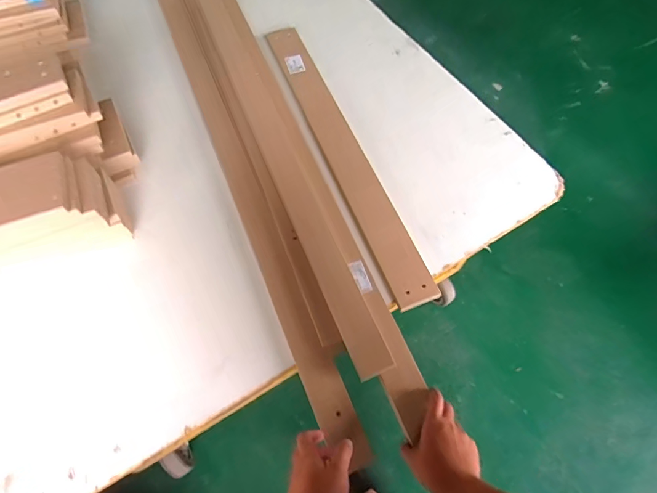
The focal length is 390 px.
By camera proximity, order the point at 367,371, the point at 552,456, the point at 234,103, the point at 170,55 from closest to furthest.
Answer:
the point at 367,371 → the point at 234,103 → the point at 170,55 → the point at 552,456

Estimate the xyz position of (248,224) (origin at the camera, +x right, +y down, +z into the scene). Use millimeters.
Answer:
(-152, -43, 758)

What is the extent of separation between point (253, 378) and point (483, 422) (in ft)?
2.817

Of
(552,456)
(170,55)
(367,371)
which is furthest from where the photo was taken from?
(552,456)

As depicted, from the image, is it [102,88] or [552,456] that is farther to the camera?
[552,456]

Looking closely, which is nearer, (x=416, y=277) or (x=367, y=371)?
(x=367, y=371)

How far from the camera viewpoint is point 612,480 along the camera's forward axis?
1089mm

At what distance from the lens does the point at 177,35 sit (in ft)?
3.270

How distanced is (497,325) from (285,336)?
2.932 ft

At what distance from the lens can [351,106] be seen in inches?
35.20

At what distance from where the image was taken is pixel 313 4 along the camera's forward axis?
3.587 feet

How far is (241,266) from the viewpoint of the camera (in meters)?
0.731

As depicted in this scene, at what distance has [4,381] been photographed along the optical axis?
66.7 cm

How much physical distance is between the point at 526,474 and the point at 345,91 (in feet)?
3.820

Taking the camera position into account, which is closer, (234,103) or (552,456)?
(234,103)

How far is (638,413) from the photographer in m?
1.157

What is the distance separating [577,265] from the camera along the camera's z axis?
52.39 inches

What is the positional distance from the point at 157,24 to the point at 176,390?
895 mm

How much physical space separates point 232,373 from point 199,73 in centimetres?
68.2

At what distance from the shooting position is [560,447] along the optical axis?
3.757ft

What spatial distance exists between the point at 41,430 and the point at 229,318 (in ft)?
1.076

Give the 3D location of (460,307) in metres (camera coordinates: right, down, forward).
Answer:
(0.444, 0.202, 1.307)

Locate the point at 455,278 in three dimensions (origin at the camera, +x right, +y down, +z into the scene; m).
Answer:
(0.437, 0.110, 1.334)
